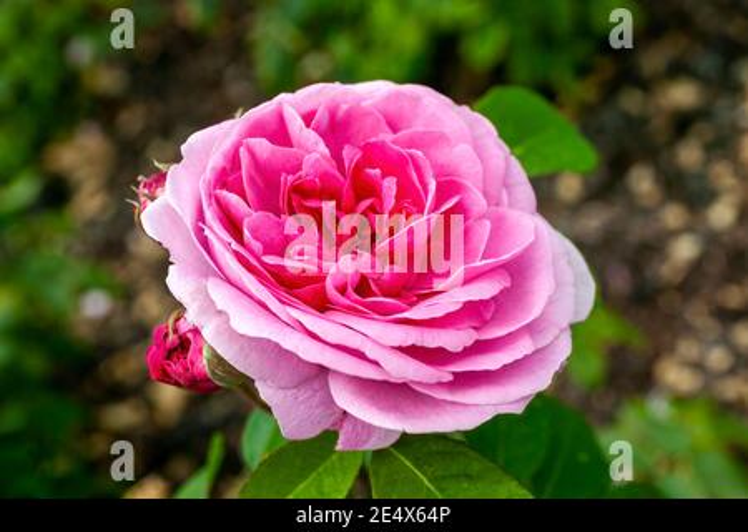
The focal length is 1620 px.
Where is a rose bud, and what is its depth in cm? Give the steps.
Position in the image: (180, 356)
Edge pixels: (162, 325), (200, 393)
Size in the image = sqrt((200 - 162)^2 + (393 - 325)^2) = 78 px
Actual size ≈ 1.6 cm
Depth = focal length * actual size / size in the image = 1620 * 1.6 / 78 = 33.2 cm
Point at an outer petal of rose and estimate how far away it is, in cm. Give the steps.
Position in the image: (409, 406)
Edge pixels: (333, 394), (521, 411)
Size in the image = sqrt((521 - 333)^2 + (411 - 394)^2) = 189 px
Actual size ≈ 3.7 cm
Depth = focal length * actual size / size in the image = 1620 * 3.7 / 189 = 31.7 cm
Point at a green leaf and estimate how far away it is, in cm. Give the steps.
Position in the image: (437, 472)
Edge pixels: (371, 464), (529, 494)
Size in the image = sqrt((529 - 371)^2 + (494 - 464)^2) = 161 px
Actual size ≈ 3.5 cm
Depth = focal length * actual size / size in the image = 1620 * 3.5 / 161 = 35.2 cm
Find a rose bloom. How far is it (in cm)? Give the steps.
Position in the image: (371, 315)
Edge pixels: (168, 172), (567, 354)
Size in the image = sqrt((567 - 168)^2 + (354 - 172)^2) = 439 px
Actual size ≈ 8.8 cm
Depth = focal length * actual size / size in the image = 1620 * 8.8 / 439 = 32.5 cm
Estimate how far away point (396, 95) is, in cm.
34.1
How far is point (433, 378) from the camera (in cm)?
31.5
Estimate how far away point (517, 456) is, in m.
0.403
